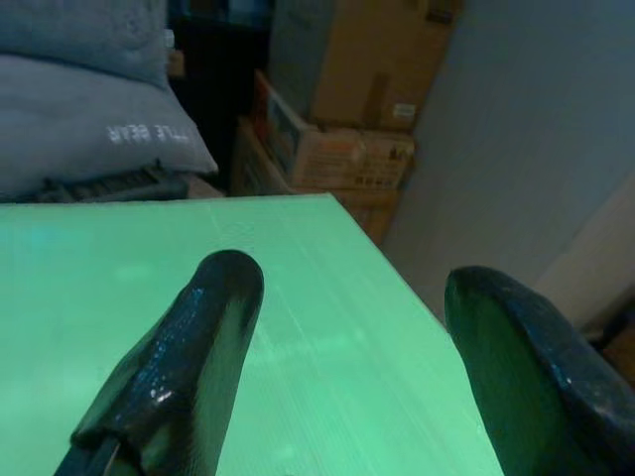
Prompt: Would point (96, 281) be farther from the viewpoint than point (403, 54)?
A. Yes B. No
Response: B

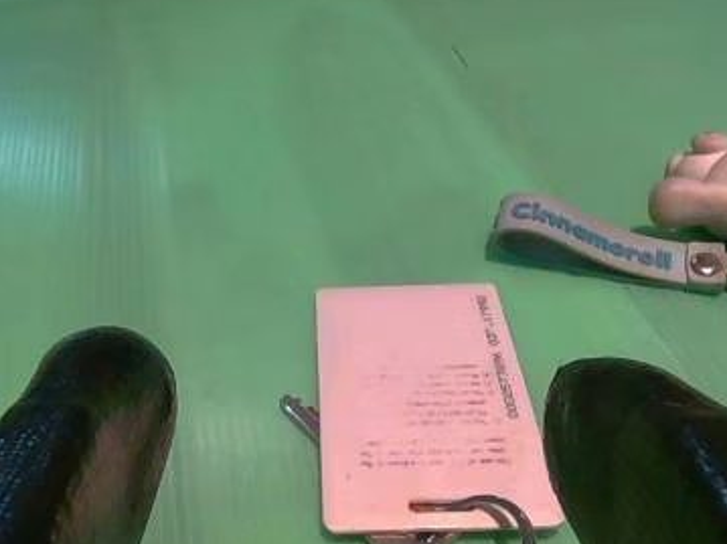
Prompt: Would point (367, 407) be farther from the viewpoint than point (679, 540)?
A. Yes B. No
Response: A

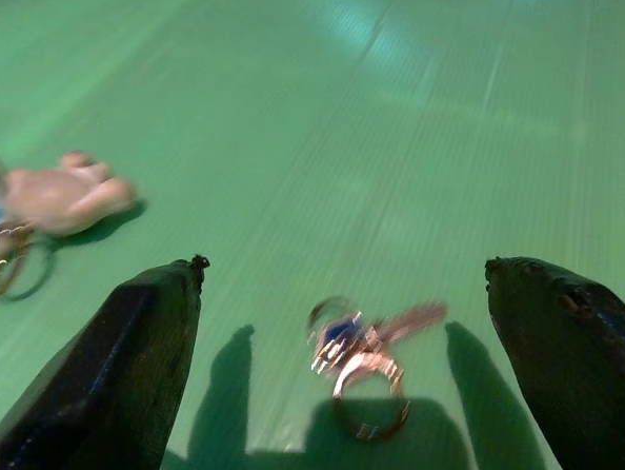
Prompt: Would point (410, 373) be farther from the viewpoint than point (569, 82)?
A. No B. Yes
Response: A

